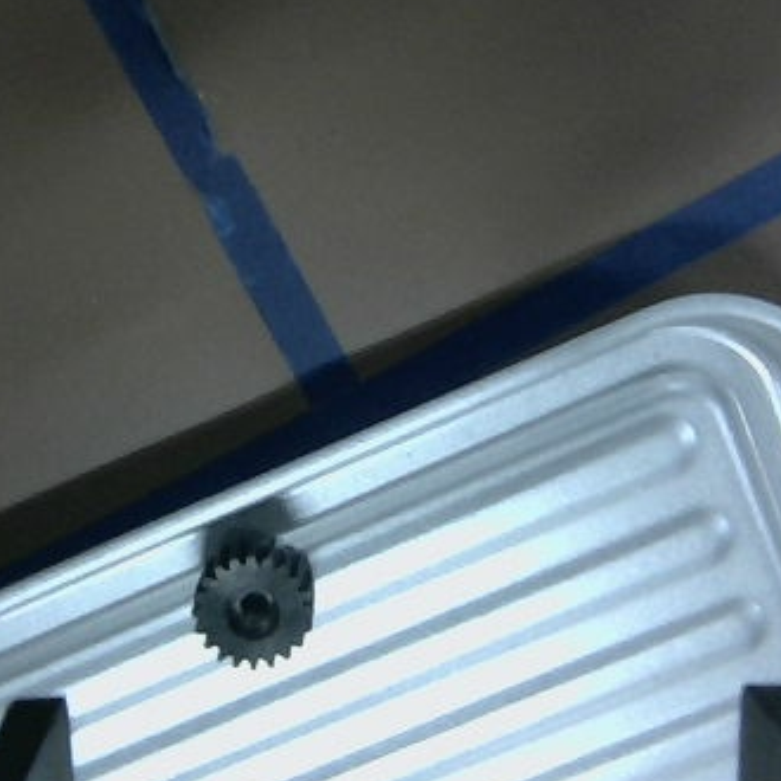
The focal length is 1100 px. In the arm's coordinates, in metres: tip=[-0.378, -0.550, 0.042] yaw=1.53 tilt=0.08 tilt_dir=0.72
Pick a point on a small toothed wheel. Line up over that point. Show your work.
Small toothed wheel: at (252, 604)
Where the gripper would land: (367, 587)
Offset right in the image ≈ -0.022 m
Offset up in the image ≈ 0.001 m
Image right, in the arm's axes = (cos(yaw), sin(yaw)) = (cos(1.53), sin(1.53)) = (0.041, 0.999)
Image up, in the arm's axes = (-sin(yaw), cos(yaw)) = (-0.999, 0.041)
Move = offset right × image right + offset up × image up = -0.022 × (0.041, 0.999) + 0.001 × (-0.999, 0.041) = (-0.002, -0.022) m
Target = tip + move = (-0.378, -0.550) + (-0.002, -0.022) = (-0.380, -0.572) m
Distance to move = √((-0.002)² + (-0.022)²) = 0.022 m
Lined up to begin with (within 0.02 m)? 0.022 ≥ 0.02, so no
